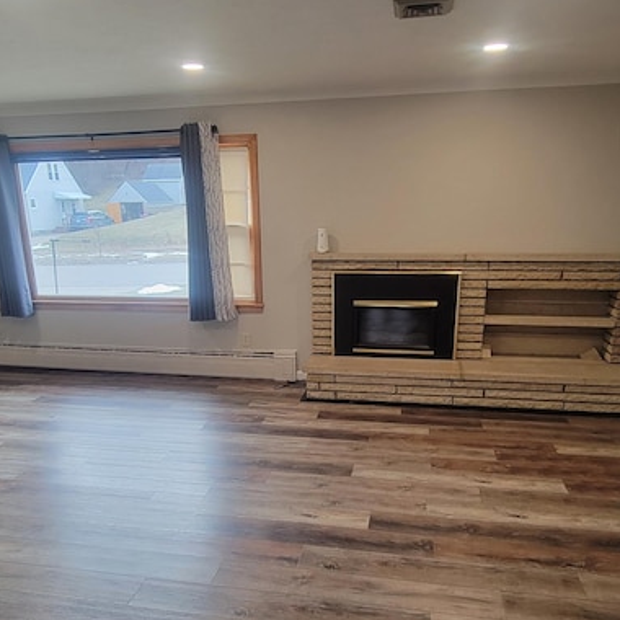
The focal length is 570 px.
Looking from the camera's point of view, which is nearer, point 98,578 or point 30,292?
point 98,578

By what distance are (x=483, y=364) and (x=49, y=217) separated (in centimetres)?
418

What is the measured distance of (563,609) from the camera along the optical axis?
207 centimetres

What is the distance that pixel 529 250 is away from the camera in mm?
4565

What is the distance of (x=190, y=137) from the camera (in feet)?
15.9

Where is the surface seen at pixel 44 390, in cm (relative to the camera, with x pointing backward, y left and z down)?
(-483, 229, 72)

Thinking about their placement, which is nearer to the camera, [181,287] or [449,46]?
[449,46]

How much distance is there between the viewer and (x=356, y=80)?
4204 mm

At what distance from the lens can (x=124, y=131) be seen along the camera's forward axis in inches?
198

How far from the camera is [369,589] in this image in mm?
2208

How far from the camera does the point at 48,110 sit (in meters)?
5.04

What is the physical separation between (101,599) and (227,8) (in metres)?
2.56

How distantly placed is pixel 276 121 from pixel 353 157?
69 centimetres

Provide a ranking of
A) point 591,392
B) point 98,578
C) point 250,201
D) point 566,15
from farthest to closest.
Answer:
point 250,201 > point 591,392 > point 566,15 > point 98,578

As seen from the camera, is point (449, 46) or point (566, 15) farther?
point (449, 46)

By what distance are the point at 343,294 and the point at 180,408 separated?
1.61 m

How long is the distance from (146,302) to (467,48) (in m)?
3.34

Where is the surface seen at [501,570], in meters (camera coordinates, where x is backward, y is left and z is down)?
(-2.32, -0.83, 1.13)

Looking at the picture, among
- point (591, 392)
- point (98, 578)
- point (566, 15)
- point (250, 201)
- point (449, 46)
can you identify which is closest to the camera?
point (98, 578)

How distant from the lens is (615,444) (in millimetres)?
3588

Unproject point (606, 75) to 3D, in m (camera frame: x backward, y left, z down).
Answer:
(-4.21, -2.07, -1.60)

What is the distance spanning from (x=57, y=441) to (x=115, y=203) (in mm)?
2430

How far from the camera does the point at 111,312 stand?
5347mm
